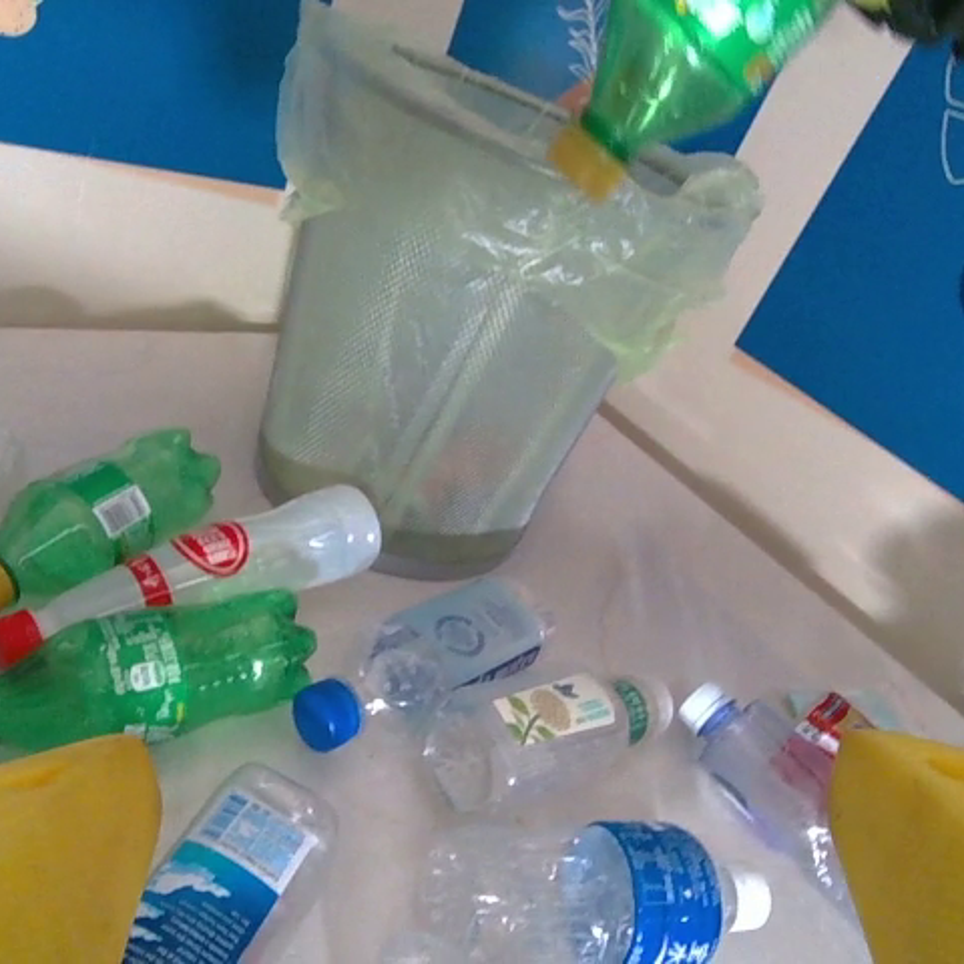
**Starting at the crushed green bottle at pixel 97,513 in the picture, which horizontal direction leads away from the light-blue-labelled bottle at pixel 485,631, left or right?**
left

**Which side should I shove the crushed green bottle at pixel 97,513 from, right or left, so it slides out of the frame across the more distant side edge?**
left

